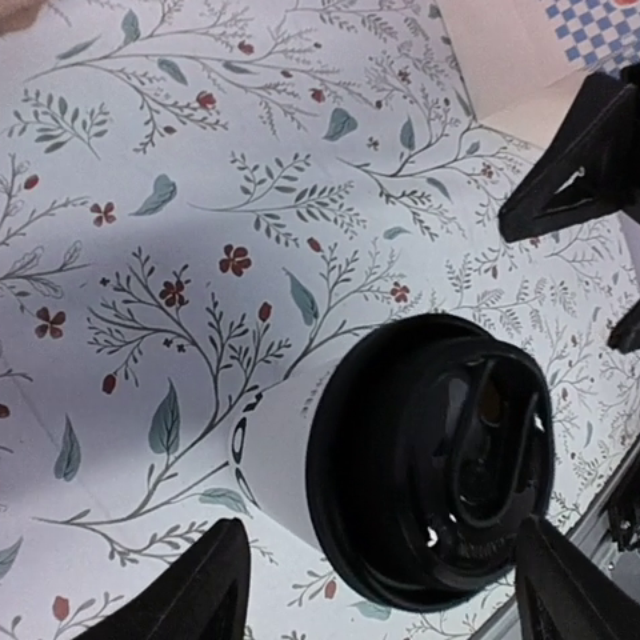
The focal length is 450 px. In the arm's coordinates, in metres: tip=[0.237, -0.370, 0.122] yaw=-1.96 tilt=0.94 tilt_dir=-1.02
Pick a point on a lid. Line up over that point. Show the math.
Lid: at (428, 480)
Where the gripper would land: (363, 537)
Offset right in the image ≈ 0.012 m
Offset up in the image ≈ 0.015 m
Image right, in the arm's axes = (cos(yaw), sin(yaw)) = (cos(-1.96), sin(-1.96)) = (-0.379, -0.925)
Image up, in the arm's axes = (-sin(yaw), cos(yaw)) = (0.925, -0.379)
Move = offset right × image right + offset up × image up = 0.012 × (-0.379, -0.925) + 0.015 × (0.925, -0.379) = (0.009, -0.017) m
New position = tip + move = (0.237, -0.370) + (0.009, -0.017) = (0.246, -0.387) m
Distance to move = √(0.009² + (-0.017)²) = 0.019 m
Lined up to begin with (within 0.02 m)? 0.019 < 0.02, so yes
